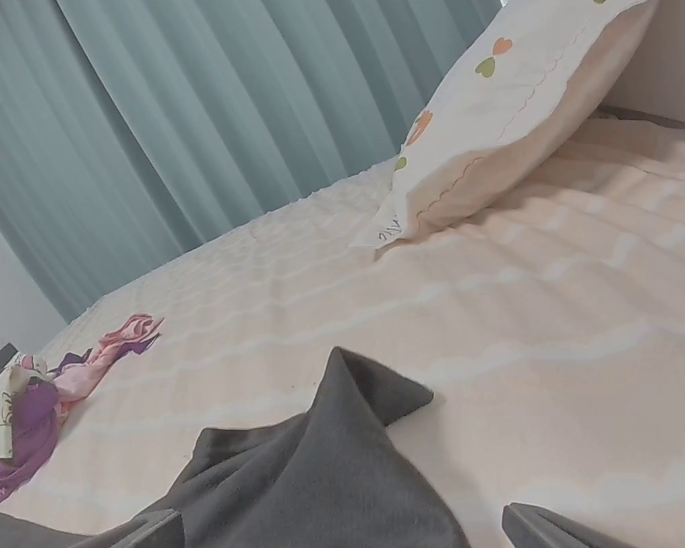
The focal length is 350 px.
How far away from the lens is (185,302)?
572 millimetres

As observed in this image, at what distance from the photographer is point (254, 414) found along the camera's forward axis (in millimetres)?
207

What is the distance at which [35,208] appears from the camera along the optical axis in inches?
70.59

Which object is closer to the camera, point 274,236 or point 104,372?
point 104,372

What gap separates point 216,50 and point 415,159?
129.7cm

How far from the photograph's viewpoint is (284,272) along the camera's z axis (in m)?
0.44

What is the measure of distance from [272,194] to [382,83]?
624mm

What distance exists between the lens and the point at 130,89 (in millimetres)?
1369

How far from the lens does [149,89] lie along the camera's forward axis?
4.442 ft

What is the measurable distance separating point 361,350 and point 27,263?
3006 millimetres

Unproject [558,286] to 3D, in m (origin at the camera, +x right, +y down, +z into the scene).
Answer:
(0.133, 0.003, 0.196)

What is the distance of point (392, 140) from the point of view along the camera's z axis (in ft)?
4.25

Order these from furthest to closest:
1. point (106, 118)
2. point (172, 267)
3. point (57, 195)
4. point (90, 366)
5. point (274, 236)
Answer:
1. point (57, 195)
2. point (106, 118)
3. point (172, 267)
4. point (274, 236)
5. point (90, 366)

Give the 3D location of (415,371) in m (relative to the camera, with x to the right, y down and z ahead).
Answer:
(0.040, 0.051, 0.181)

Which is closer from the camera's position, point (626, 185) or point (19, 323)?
point (626, 185)

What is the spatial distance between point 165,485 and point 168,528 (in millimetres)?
144

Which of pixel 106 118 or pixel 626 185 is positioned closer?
pixel 626 185

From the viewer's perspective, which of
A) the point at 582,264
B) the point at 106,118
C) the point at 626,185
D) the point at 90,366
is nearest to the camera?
the point at 582,264

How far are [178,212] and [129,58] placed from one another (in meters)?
0.76

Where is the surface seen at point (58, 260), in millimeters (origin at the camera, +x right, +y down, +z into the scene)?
(-1885, -166, 1948)

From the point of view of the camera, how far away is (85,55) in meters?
1.34

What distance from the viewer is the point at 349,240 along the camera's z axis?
17.09 inches

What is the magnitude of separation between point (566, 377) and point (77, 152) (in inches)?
84.91
